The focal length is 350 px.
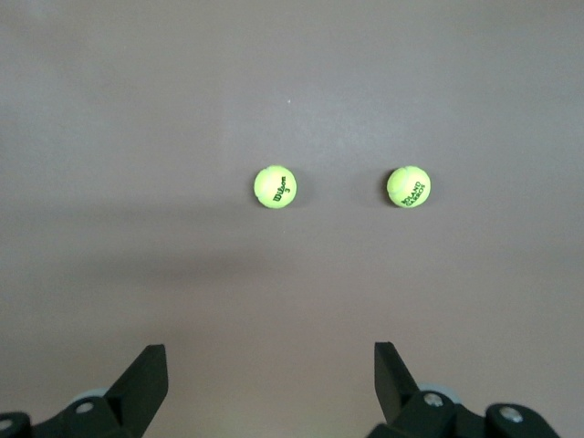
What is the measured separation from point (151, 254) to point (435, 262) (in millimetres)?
503

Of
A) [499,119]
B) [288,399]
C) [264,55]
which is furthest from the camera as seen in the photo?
[288,399]

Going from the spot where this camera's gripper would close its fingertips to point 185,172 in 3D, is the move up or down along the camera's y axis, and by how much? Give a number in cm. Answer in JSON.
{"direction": "up", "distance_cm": 13.9}

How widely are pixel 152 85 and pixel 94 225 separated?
254 millimetres

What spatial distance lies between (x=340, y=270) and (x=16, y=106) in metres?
0.595

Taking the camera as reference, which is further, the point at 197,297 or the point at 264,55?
the point at 197,297

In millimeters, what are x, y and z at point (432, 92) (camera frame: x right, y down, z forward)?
(231, -214, 589)

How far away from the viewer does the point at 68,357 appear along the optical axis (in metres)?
0.632

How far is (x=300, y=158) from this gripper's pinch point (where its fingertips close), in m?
0.463

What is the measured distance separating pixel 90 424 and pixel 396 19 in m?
0.644

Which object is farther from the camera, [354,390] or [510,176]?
[354,390]

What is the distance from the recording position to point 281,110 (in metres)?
0.581

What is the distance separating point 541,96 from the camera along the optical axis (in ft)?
1.963

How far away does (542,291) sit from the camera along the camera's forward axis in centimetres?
65.9

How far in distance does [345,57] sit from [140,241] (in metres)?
0.459

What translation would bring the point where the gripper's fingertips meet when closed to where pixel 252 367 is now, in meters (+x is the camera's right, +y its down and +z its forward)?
(-0.067, 0.213, 0.490)

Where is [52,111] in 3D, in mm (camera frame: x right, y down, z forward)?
(-388, -175, 561)

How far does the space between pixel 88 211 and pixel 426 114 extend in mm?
592

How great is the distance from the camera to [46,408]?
64.6 centimetres

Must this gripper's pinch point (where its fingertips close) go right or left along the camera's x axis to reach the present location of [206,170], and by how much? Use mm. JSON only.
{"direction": "left", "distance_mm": 136}

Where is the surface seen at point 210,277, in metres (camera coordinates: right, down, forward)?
(-0.148, 0.101, 0.621)

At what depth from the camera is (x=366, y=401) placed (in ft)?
2.225

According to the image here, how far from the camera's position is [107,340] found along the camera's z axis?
630 mm

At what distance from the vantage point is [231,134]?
583mm

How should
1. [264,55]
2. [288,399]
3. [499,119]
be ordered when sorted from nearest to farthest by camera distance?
[264,55] → [499,119] → [288,399]

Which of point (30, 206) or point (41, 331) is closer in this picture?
point (30, 206)

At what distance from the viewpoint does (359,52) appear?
0.572 metres
